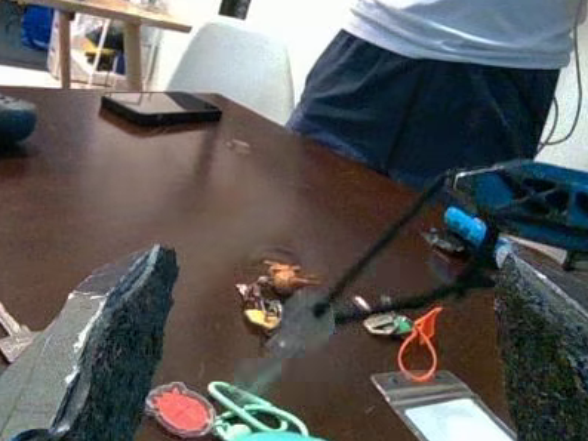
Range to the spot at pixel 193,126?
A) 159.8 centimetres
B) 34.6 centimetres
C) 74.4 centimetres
C

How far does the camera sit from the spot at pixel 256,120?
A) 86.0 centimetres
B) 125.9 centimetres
A

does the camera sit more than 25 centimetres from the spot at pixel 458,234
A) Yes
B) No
A

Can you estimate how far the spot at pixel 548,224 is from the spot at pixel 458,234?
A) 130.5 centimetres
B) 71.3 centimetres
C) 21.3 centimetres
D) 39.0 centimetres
D

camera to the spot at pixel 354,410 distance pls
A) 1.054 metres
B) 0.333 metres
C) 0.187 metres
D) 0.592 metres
B

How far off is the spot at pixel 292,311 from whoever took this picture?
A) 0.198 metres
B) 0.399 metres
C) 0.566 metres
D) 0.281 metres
B

